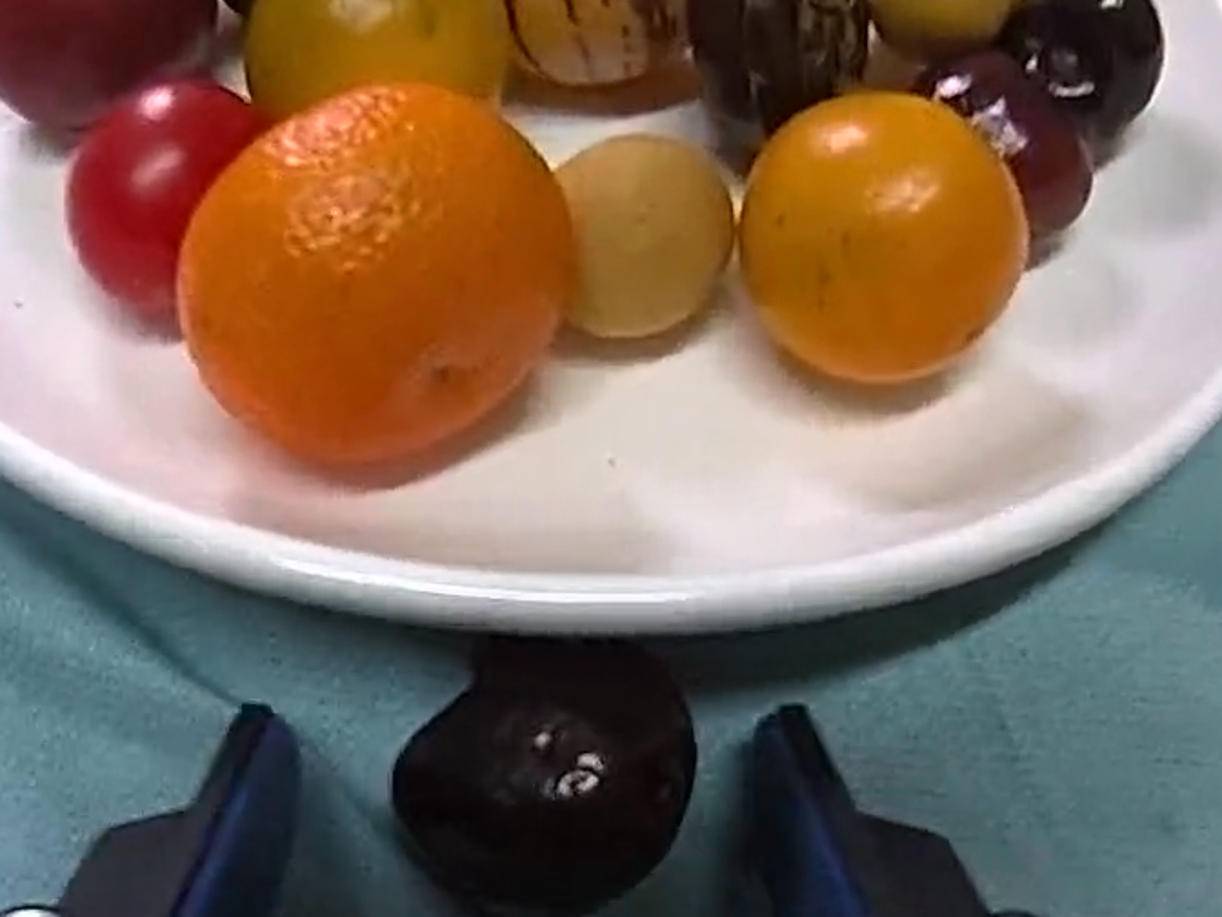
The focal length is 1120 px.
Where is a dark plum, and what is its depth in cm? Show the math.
Location: (542, 799)
Opposite edges: (394, 764), (693, 787)
Span in the image = √((693 − 394)² + (787 − 764)²) = 300 px
Real span ≈ 3.0 cm
Distance from the camera = focal length × real span ÷ span in the image = 1120 × 3.0 ÷ 300 = 11.2 cm
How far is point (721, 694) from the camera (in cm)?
13.0
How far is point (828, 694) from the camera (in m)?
0.13
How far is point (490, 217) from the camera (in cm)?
11.8
